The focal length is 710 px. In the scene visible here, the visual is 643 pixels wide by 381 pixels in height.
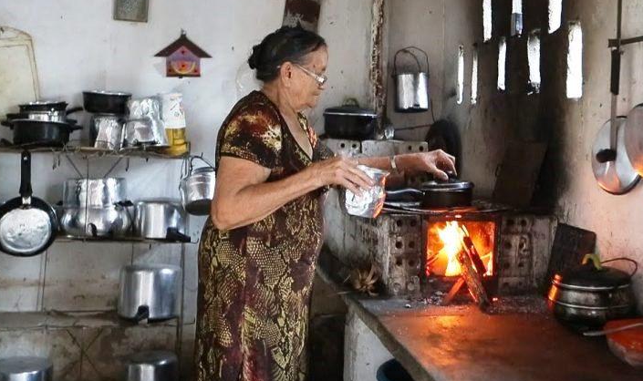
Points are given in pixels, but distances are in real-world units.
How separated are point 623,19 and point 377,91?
1825mm

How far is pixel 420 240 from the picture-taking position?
2.95 m

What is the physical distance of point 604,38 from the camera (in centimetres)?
265

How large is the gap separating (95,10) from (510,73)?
7.53ft

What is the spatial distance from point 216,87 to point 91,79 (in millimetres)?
703

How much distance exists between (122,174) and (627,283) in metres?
2.81

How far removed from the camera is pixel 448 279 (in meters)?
2.99

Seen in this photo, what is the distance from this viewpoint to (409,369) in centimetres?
214

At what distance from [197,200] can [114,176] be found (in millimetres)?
674

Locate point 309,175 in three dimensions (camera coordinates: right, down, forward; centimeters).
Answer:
(-3, -4, 208)

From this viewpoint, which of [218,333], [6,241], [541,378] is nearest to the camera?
[541,378]

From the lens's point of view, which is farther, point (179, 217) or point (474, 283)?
point (179, 217)

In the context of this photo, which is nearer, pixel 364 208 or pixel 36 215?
pixel 364 208

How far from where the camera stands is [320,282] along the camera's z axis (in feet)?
14.0

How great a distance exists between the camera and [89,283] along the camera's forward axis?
162 inches

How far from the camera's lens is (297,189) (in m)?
2.08

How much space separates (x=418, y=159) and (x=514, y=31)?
0.90m

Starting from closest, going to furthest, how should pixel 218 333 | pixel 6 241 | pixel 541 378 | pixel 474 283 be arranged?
pixel 541 378 < pixel 218 333 < pixel 474 283 < pixel 6 241

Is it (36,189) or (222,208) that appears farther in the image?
(36,189)

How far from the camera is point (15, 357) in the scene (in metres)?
3.86

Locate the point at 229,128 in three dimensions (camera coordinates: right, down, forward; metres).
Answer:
(-0.29, -0.19, 2.19)

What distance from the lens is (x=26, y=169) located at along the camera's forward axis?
11.7 ft

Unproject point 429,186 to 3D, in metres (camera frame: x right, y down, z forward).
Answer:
(0.46, -0.02, 3.03)
